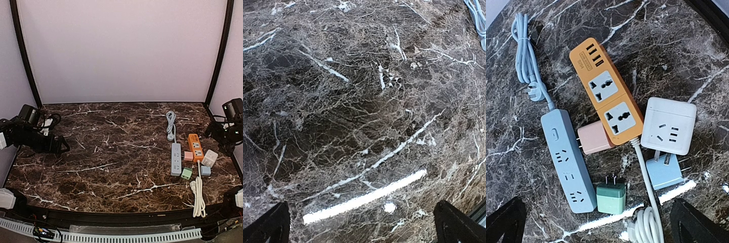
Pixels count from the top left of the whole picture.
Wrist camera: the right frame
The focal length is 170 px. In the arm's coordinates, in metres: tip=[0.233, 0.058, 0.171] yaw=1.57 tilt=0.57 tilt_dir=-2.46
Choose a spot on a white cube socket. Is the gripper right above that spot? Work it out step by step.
White cube socket: at (668, 125)
Going straight down, the gripper lands at: (639, 157)
Offset right in the image ~ 0.039 m
Offset up in the image ~ 0.046 m
Image right, in the arm's axes = (cos(yaw), sin(yaw)) = (cos(1.57), sin(1.57)) = (0.001, 1.000)
Image up, in the arm's axes = (-sin(yaw), cos(yaw)) = (-1.000, 0.001)
Move = offset right * image right + offset up * image up = 0.039 * (0.001, 1.000) + 0.046 * (-1.000, 0.001) = (-0.046, 0.039) m
Goal = tip + move = (0.233, 0.058) + (-0.046, 0.039) = (0.187, 0.097) m
Length of the move = sqrt((-0.046)**2 + 0.039**2) = 0.060 m
Lined up (within 0.02 m)? 0.060 >= 0.02, so no
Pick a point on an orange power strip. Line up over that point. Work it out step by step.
Orange power strip: at (605, 98)
Going straight down, the gripper lands at: (639, 157)
Offset right in the image ~ -0.043 m
Offset up in the image ~ 0.081 m
Image right, in the arm's axes = (cos(yaw), sin(yaw)) = (cos(1.57), sin(1.57)) = (0.001, 1.000)
Image up, in the arm's axes = (-sin(yaw), cos(yaw)) = (-1.000, 0.001)
Move = offset right * image right + offset up * image up = -0.043 * (0.001, 1.000) + 0.081 * (-1.000, 0.001) = (-0.081, -0.043) m
Goal = tip + move = (0.233, 0.058) + (-0.081, -0.043) = (0.152, 0.015) m
Length of the move = sqrt((-0.081)**2 + (-0.043)**2) = 0.092 m
Already lined up (within 0.02 m)? 0.092 >= 0.02, so no
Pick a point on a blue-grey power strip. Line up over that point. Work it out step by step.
Blue-grey power strip: at (566, 162)
Going straight down, the gripper lands at: (639, 157)
Offset right in the image ~ -0.110 m
Offset up in the image ~ -0.012 m
Image right, in the arm's axes = (cos(yaw), sin(yaw)) = (cos(1.57), sin(1.57)) = (0.001, 1.000)
Image up, in the arm's axes = (-sin(yaw), cos(yaw)) = (-1.000, 0.001)
Move = offset right * image right + offset up * image up = -0.110 * (0.001, 1.000) + (-0.012) * (-1.000, 0.001) = (0.012, -0.110) m
Goal = tip + move = (0.233, 0.058) + (0.012, -0.110) = (0.245, -0.052) m
Length of the move = sqrt(0.012**2 + (-0.110)**2) = 0.111 m
Already lined up (within 0.02 m)? 0.111 >= 0.02, so no
